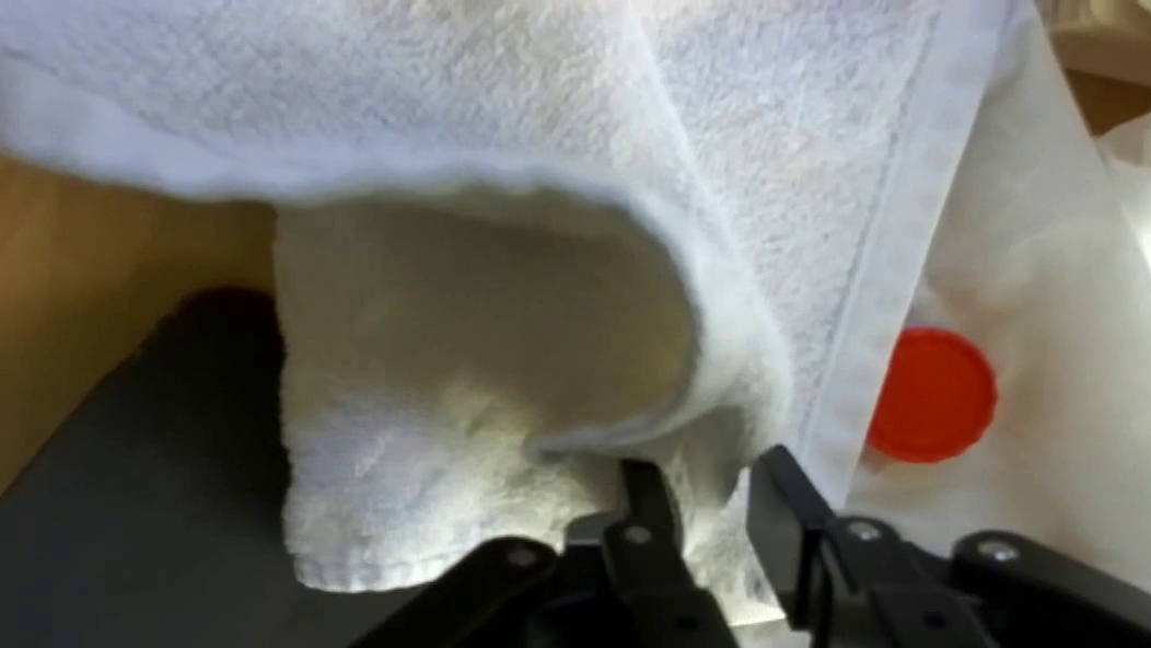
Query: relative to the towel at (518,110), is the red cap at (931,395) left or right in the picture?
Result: right
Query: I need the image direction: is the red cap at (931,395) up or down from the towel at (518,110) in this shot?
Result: down
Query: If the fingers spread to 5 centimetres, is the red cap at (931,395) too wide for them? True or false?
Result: false
